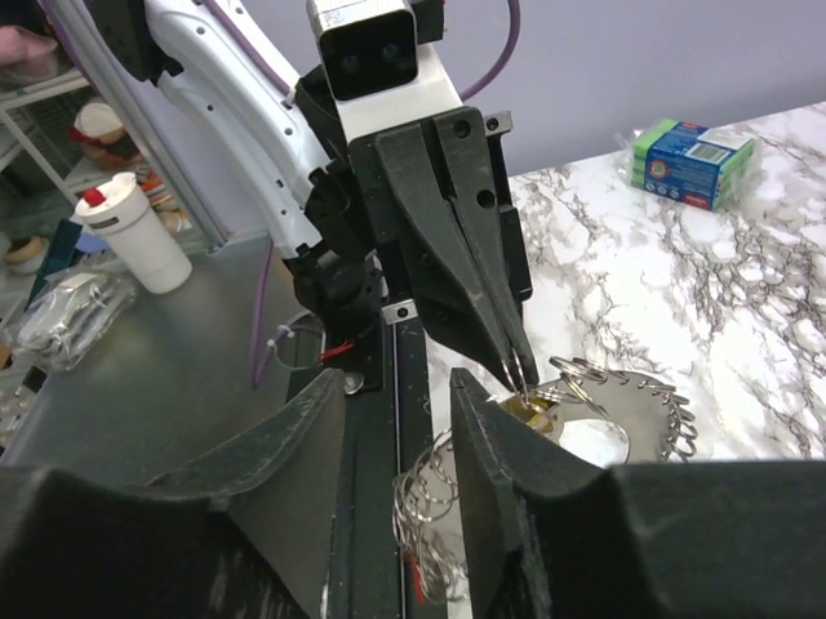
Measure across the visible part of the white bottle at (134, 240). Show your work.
True size ≈ 17.3 cm
Edge pixels: (100, 186), (167, 291)
Size in pixels = √((167 − 100)² + (291 − 186)²) = 125 px
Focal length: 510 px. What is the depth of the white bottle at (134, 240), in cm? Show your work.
Distance from the camera = focal length × true size / size in pixels = 510 × 17.3 / 125 = 70.6 cm
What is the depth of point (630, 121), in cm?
75.8
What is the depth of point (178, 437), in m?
0.573
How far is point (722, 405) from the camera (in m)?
0.446
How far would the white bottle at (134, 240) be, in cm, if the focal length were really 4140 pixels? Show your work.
Distance from the camera = focal length × true size / size in pixels = 4140 × 17.3 / 125 = 573.0 cm
